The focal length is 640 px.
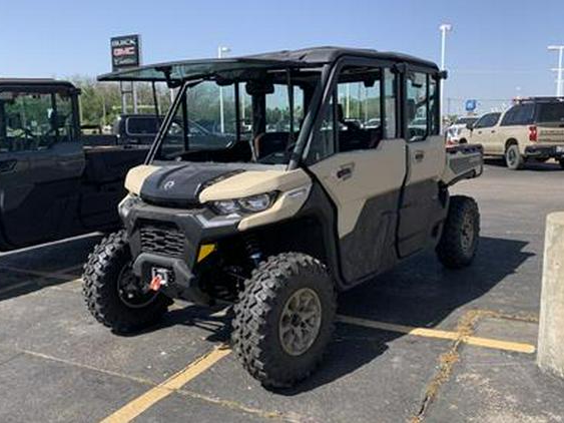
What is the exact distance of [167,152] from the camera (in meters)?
5.48

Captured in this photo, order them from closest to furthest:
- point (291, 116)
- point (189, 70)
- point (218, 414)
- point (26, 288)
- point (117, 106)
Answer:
point (218, 414) → point (189, 70) → point (291, 116) → point (26, 288) → point (117, 106)

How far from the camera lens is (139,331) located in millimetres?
5150

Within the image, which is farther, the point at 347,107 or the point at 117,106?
the point at 117,106

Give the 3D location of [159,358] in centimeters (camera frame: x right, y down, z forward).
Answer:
(-88, 106, 460)

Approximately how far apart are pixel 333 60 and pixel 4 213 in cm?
394

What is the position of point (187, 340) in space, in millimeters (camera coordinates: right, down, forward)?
(-730, 999, 4963)

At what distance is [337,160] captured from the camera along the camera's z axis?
4.52 m

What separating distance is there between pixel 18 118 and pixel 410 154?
412cm

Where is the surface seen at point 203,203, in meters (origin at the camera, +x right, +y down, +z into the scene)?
(-0.50, -0.05, 4.10)

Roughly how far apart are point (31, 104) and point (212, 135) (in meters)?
2.43

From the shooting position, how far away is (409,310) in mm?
5511

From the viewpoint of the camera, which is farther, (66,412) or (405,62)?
(405,62)

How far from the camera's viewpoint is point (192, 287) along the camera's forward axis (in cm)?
413

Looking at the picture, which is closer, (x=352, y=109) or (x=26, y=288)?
(x=352, y=109)

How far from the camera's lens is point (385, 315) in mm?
5392

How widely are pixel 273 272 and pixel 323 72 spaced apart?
4.97 feet

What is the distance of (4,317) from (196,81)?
270 centimetres

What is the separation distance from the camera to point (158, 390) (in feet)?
13.4

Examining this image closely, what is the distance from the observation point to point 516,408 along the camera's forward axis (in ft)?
11.9

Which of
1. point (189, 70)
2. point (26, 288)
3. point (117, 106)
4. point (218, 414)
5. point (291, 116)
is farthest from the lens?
point (117, 106)

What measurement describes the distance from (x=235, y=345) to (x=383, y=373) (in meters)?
1.02

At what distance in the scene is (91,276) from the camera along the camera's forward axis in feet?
15.8
